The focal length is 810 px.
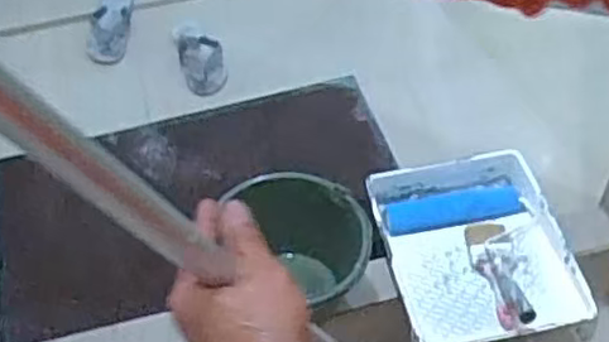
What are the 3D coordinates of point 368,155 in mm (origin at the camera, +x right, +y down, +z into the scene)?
(152, -36, 1929)

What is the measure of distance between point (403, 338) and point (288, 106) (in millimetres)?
708

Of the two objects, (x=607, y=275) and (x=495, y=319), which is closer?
(x=495, y=319)

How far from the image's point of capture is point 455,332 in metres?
1.27

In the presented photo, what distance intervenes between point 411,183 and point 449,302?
26.8 centimetres

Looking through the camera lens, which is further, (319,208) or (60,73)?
(60,73)

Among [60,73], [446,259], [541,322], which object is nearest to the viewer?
[541,322]

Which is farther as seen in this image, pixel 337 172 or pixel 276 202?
pixel 337 172

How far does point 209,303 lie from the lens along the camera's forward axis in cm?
45.8

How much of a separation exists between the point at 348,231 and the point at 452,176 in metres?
0.30

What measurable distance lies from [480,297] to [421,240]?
15.3 centimetres

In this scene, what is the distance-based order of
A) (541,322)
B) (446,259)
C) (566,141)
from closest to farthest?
(541,322), (446,259), (566,141)

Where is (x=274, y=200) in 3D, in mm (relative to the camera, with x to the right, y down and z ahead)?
(-49, 48, 1323)

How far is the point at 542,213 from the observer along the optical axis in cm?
144.5

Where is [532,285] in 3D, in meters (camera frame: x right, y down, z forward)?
(0.370, 0.187, 1.318)

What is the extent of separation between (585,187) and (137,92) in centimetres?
104.0

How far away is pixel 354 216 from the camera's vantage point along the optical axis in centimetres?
132.3

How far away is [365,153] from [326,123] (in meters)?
0.12

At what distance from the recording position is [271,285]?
465mm

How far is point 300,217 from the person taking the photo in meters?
1.34

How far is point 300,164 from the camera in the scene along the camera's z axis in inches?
78.30

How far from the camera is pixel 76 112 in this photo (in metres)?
1.95

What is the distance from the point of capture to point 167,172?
173.6 centimetres
